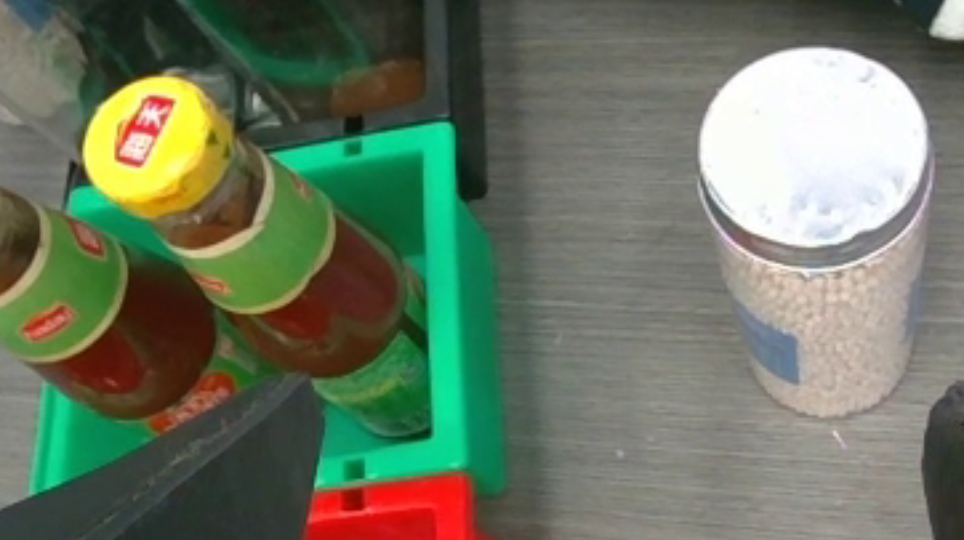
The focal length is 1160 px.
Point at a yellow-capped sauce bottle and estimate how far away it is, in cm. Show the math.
Pixel: (102, 317)
Edge pixels: (21, 357), (91, 226)
Span in pixels = sqrt((91 - 21)**2 + (357 - 226)**2) = 149 px
True span ~ 4.0 cm
Distance = focal length * true span / span in pixels = 1160 * 4.0 / 149 = 31.1 cm
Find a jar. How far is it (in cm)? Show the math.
Pixel: (816, 131)
Edge pixels: (715, 232), (925, 232)
Span in pixels = 925 - 715 = 210 px
True span ~ 5.3 cm
Distance = focal length * true span / span in pixels = 1160 * 5.3 / 210 = 29.3 cm
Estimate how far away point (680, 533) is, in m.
0.400
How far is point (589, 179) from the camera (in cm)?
46.0
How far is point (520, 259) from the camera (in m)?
0.452
